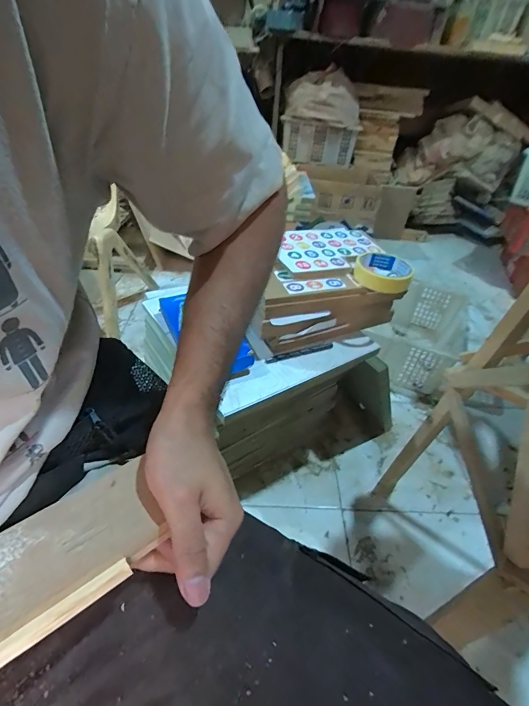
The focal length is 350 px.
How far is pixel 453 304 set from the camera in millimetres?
1160

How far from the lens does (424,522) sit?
2.387 feet

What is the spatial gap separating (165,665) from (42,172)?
267mm

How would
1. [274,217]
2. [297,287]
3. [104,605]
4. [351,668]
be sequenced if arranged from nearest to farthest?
1. [351,668]
2. [104,605]
3. [274,217]
4. [297,287]

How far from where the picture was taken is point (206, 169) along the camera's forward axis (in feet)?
0.75

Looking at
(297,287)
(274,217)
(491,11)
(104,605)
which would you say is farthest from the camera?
(491,11)

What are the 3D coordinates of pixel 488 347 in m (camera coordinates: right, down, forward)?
(0.309, -0.007, 0.488)

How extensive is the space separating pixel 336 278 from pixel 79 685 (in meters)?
0.51

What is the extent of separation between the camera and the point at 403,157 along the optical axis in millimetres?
1922

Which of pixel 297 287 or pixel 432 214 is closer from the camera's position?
pixel 297 287

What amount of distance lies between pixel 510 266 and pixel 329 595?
185.3 cm

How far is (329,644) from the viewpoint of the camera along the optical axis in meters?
0.20

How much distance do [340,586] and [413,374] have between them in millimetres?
852

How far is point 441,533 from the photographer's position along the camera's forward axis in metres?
0.72

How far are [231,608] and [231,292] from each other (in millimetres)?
214

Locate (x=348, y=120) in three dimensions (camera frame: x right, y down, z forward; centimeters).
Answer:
(35.9, -99.8, 152.0)

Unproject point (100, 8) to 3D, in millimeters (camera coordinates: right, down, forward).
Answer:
(-62, -131, 135)

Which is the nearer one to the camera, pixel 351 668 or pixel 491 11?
pixel 351 668

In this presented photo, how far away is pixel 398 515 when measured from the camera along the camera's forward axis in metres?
0.73

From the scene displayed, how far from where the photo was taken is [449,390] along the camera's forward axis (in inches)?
20.62

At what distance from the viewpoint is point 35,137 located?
144mm

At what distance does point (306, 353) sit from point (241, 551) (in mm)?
363

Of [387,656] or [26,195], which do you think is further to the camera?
[387,656]
